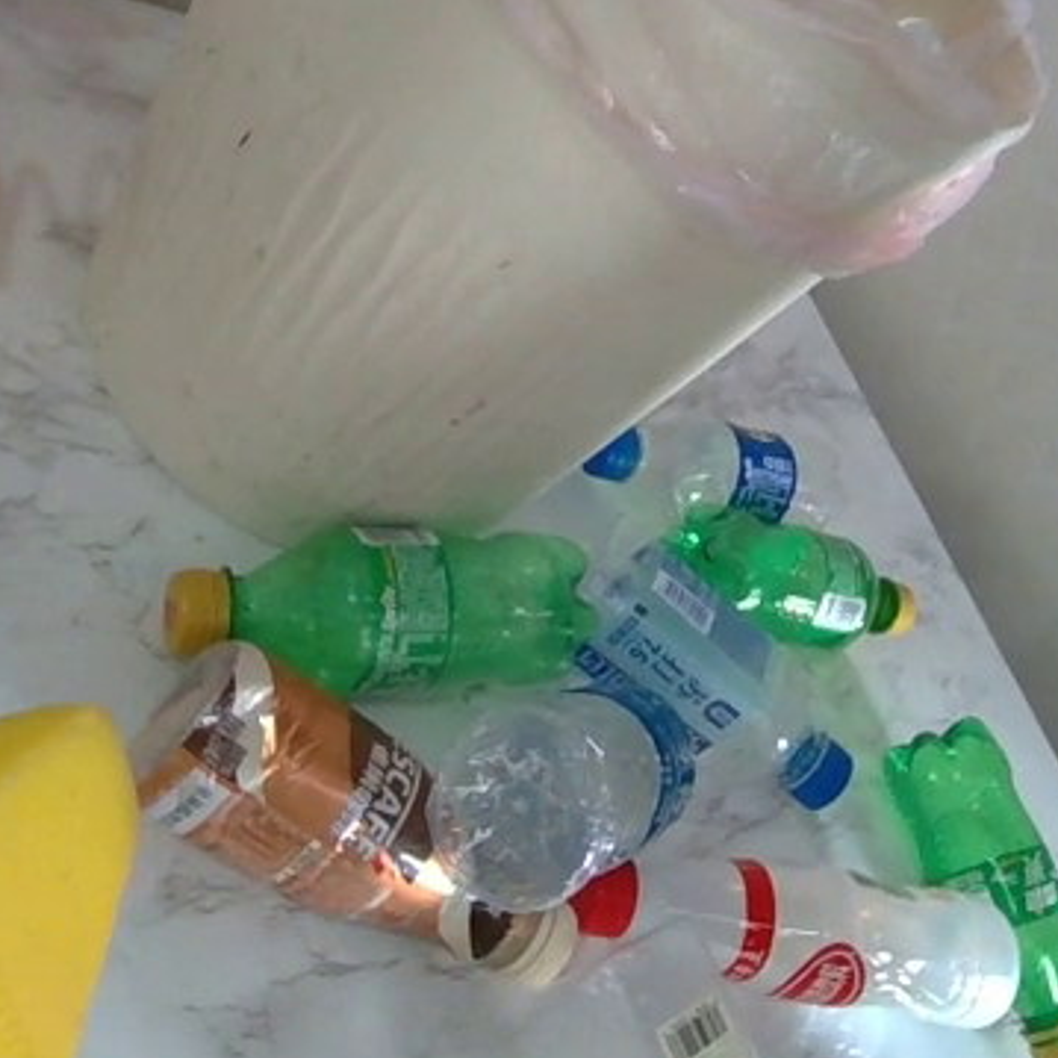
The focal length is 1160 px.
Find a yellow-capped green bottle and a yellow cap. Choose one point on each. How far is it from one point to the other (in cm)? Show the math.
Yellow-capped green bottle: at (366, 608), depth ≈ 40.7 cm
Yellow cap: at (195, 593), depth ≈ 39.4 cm
Gap across the image ≈ 5.6 cm
Depth gap = 40.7 − 39.4 = 1.3 cm
Straight-line distance = √(gap across the image² + depth gap²) = √(5.6² + 1.3²) = 5.7 cm
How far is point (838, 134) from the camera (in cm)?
28.4
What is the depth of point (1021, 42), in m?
0.41
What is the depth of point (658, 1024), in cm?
38.3
